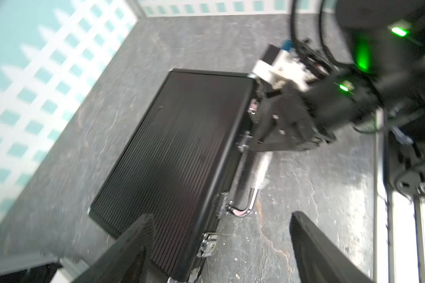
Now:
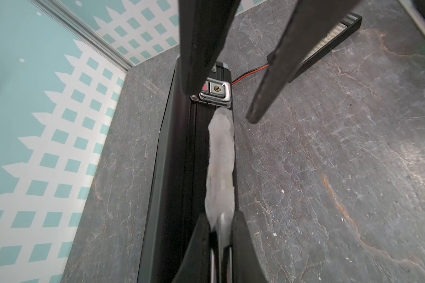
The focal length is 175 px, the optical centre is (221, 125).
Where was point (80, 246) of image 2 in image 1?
[53, 158]
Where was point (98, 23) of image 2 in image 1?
out of view
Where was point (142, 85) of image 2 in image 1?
[148, 40]
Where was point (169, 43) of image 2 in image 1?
[187, 9]
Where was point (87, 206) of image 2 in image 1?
[67, 128]
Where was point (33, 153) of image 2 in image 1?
[30, 63]
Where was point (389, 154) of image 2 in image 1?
[306, 182]
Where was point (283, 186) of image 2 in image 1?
hidden
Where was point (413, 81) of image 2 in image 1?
[349, 138]
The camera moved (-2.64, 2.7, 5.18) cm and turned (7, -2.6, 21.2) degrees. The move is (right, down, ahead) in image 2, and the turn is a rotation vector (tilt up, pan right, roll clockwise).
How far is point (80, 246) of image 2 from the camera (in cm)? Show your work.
Match in image 1: (53, 158)
Lens distortion: small, but non-square pixels can throw off triangulation
Depth ≈ 38.4 cm
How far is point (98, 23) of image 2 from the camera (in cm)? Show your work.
Match in image 1: out of view, so can't triangulate
Depth ≈ 55.0 cm
